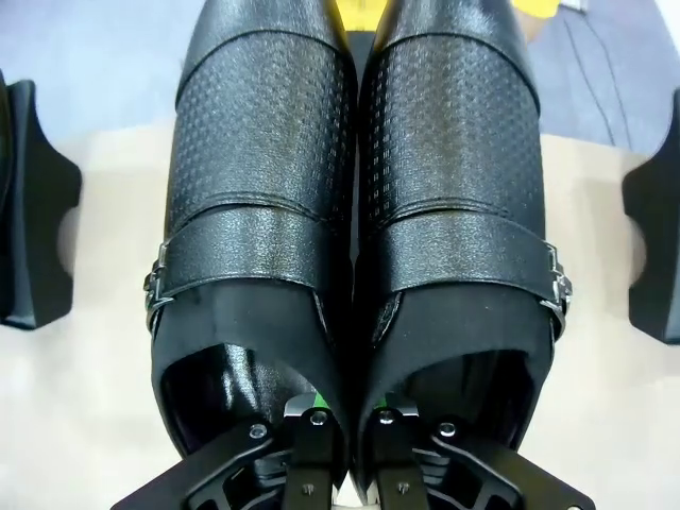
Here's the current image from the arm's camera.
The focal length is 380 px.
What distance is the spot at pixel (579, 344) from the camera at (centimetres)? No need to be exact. 33 cm
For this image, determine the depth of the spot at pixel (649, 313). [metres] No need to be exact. 0.29 m
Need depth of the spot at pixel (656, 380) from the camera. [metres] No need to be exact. 0.32 m
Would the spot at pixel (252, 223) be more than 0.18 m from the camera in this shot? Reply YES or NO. NO
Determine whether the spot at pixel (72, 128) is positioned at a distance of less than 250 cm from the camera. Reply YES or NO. YES
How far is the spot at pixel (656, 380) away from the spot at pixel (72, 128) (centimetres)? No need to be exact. 194 cm
